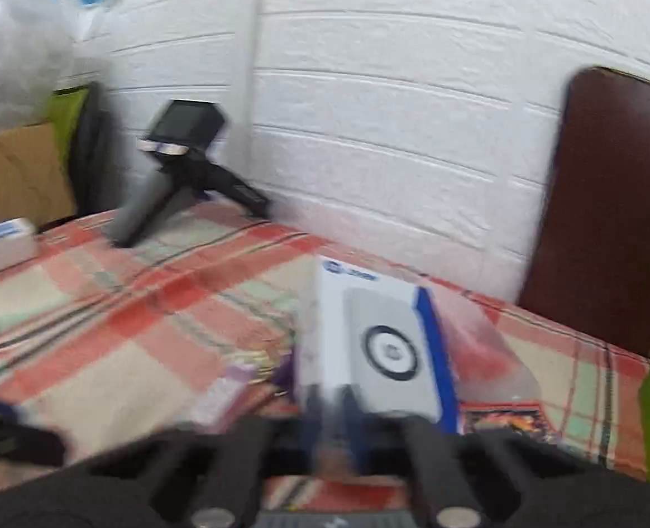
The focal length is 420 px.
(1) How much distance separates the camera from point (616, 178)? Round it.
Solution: 29 centimetres
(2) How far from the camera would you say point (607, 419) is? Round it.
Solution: 22 centimetres
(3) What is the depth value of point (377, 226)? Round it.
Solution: 46 centimetres
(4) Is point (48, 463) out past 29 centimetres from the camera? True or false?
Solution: False
